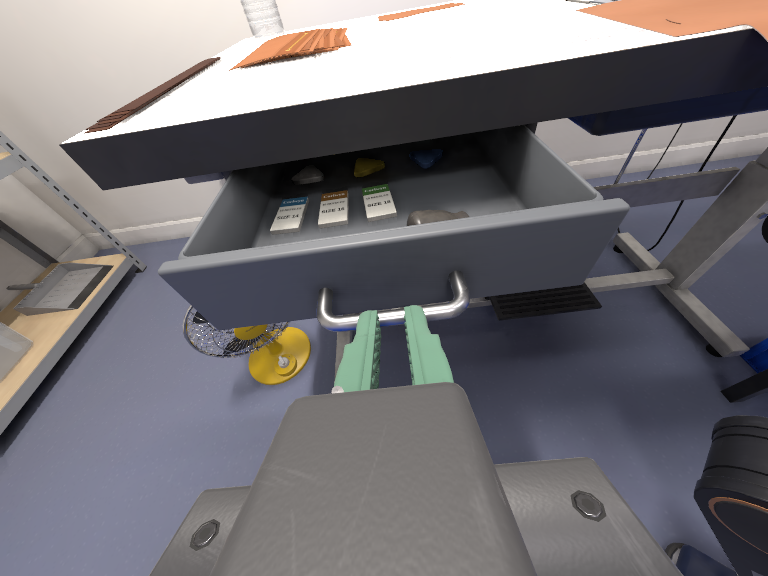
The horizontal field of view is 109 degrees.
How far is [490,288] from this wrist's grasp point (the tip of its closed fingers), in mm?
82

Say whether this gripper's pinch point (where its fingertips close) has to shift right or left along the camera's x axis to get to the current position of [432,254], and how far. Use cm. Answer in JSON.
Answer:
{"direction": "right", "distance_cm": 2.5}

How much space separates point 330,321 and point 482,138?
0.309 m

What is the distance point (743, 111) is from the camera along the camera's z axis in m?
0.337

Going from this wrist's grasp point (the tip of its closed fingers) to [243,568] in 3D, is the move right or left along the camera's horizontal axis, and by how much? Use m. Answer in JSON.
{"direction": "left", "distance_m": 0.018}

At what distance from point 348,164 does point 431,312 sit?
0.281 m

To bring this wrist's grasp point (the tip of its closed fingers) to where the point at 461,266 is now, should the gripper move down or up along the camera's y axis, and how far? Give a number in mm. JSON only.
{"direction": "up", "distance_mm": 34}

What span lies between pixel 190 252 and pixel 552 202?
26.7 centimetres

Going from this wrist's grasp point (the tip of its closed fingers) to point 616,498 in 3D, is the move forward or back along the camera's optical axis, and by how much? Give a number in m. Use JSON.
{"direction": "back", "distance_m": 0.121}

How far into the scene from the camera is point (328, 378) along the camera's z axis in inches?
33.97

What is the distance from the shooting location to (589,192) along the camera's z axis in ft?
0.569

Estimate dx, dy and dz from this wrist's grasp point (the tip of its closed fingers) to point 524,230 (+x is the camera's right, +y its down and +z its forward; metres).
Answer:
(0.077, -0.054, -0.005)

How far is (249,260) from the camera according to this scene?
16.7cm

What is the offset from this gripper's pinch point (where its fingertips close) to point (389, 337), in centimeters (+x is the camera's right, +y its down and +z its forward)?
(1.4, 14.7, 76.4)

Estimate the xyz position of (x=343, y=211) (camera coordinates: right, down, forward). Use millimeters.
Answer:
(-42, -79, 285)

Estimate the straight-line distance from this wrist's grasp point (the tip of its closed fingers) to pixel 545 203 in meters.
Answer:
0.163

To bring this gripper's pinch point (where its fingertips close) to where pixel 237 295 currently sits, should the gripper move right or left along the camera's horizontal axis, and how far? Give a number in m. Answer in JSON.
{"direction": "left", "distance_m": 0.105}

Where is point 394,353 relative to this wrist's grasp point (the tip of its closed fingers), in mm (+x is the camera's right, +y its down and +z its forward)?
(29, 191, 723)

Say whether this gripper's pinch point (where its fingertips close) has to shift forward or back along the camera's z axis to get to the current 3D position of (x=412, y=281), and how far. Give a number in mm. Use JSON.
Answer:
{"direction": "forward", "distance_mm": 22}

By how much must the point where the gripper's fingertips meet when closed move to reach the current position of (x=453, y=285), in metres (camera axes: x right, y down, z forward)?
(0.040, -0.021, 0.011)
